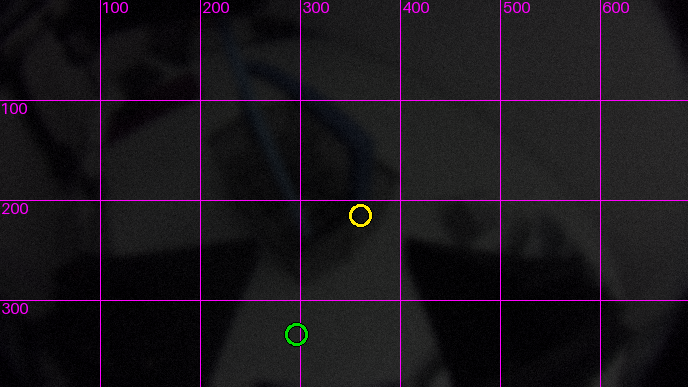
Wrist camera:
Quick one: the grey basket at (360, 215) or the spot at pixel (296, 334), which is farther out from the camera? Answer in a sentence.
The spot at pixel (296, 334), it's more distant.

